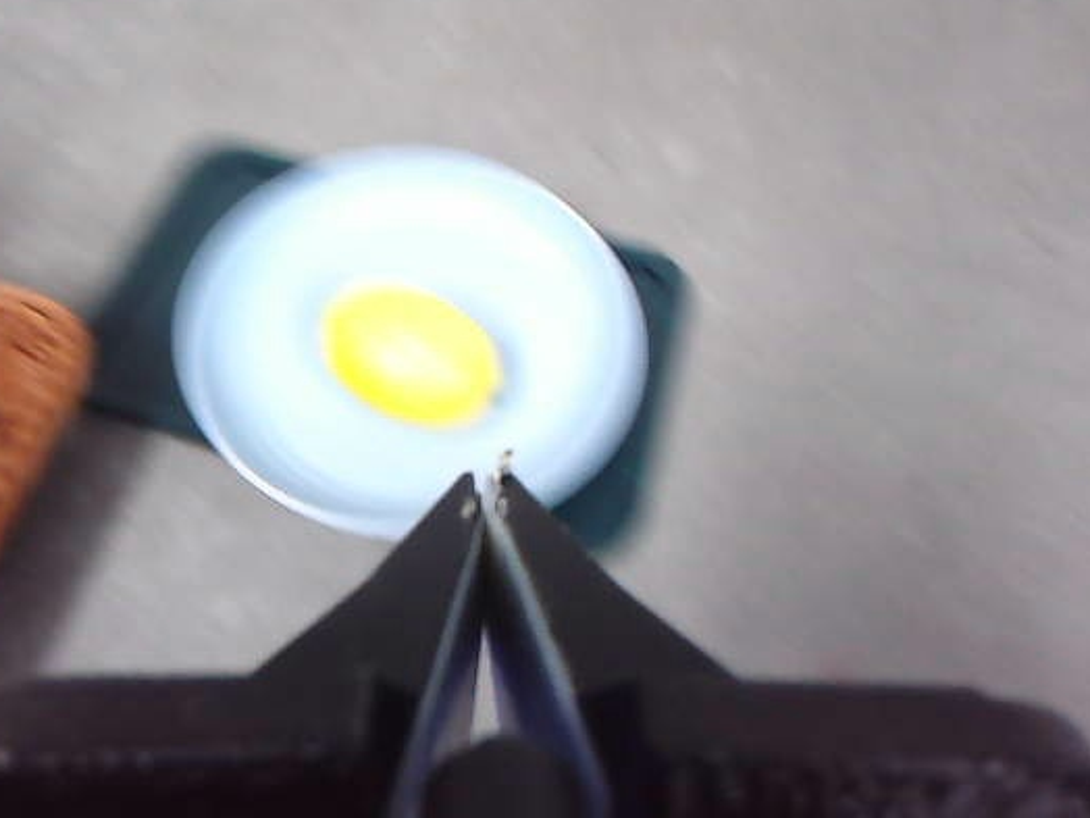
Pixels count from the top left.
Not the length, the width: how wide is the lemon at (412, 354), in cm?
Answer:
About 5.3 cm across.
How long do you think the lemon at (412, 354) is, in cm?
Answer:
Roughly 7.9 cm at its longest.
